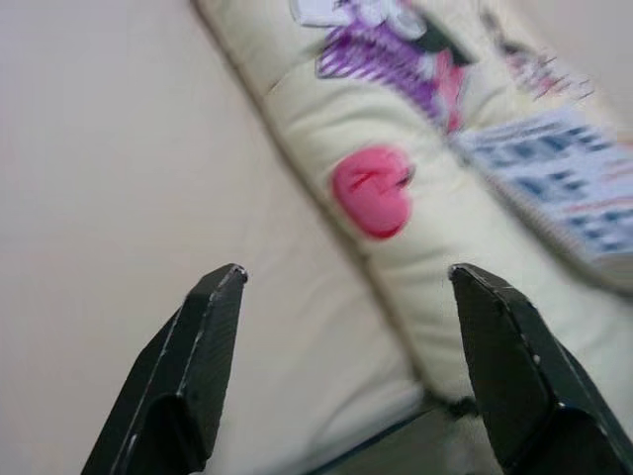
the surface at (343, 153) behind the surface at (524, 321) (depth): 28.1 centimeters
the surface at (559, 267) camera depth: 34.6 centimeters
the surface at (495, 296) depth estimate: 8.8 centimeters
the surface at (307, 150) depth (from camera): 36.5 centimeters
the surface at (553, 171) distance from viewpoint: 41.7 centimeters
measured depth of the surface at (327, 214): 38.2 centimeters
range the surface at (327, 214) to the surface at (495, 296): 29.8 centimeters
